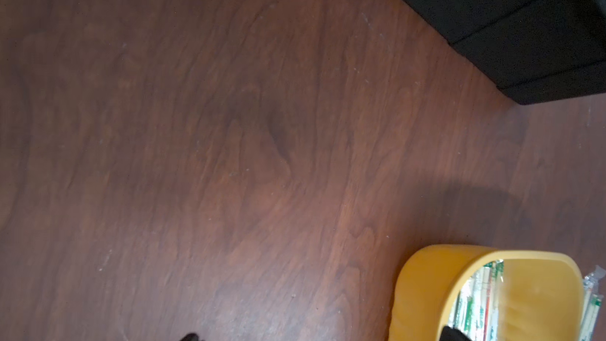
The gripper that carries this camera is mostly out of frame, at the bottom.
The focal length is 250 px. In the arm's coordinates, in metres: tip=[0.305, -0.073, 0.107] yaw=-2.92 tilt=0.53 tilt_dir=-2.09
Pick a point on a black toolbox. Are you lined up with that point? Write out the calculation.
Black toolbox: pixel (563, 33)
Spot straight below the gripper: (279, 257)
Error right in the image ≈ 0.170 m
Error up in the image ≈ 0.141 m
Image right, in the arm's axes = (cos(yaw), sin(yaw)) = (cos(-2.92), sin(-2.92)) = (-0.976, -0.220)
Image up, in the arm's axes = (-sin(yaw), cos(yaw)) = (0.220, -0.976)
Move = error right · image right + error up · image up = 0.170 · (-0.976, -0.220) + 0.141 · (0.220, -0.976) = (-0.135, -0.175) m
Target = tip + move = (0.305, -0.073) + (-0.135, -0.175) = (0.170, -0.248) m
Distance to move = √((-0.135)² + (-0.175)²) = 0.221 m
Lined up (within 0.02 m)? 0.221 ≥ 0.02, so no
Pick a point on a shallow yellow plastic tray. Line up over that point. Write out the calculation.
Shallow yellow plastic tray: pixel (541, 301)
Spot straight below the gripper: (279, 257)
Error right in the image ≈ 0.241 m
Error up in the image ≈ -0.057 m
Image right, in the arm's axes = (cos(yaw), sin(yaw)) = (cos(-2.92), sin(-2.92)) = (-0.976, -0.220)
Image up, in the arm's axes = (-sin(yaw), cos(yaw)) = (0.220, -0.976)
Move = error right · image right + error up · image up = 0.241 · (-0.976, -0.220) + (-0.057) · (0.220, -0.976) = (-0.248, 0.003) m
Target = tip + move = (0.305, -0.073) + (-0.248, 0.003) = (0.057, -0.070) m
Distance to move = √((-0.248)² + 0.003²) = 0.248 m
Lined up before moving (within 0.02 m)? 0.248 ≥ 0.02, so no
